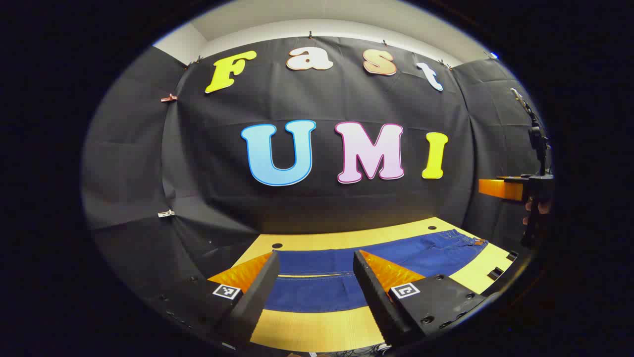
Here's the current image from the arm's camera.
**Question:** Camera distance of pixel column 355, row 74, in cm?
**Answer:** Approximately 59.9 cm

**Question:** How far away from the viewer does pixel column 406, row 126 sit, in cm?
**Answer:** Approximately 67.6 cm

**Question:** I'd like the distance from the camera to pixel column 392, row 142. Report lengths in cm.
**Answer:** Approximately 68.4 cm

**Question:** How far does pixel column 193, row 125 sit from pixel column 406, row 126, in cm?
**Answer:** Approximately 110.5 cm

**Question:** What distance separates pixel column 281, row 179 from the camera, in cm?
**Answer:** Approximately 67.5 cm

**Question:** Not the pixel distance, the real one: how far is pixel column 283, row 237 from pixel column 392, row 142, in cm?
**Answer:** Approximately 76.3 cm

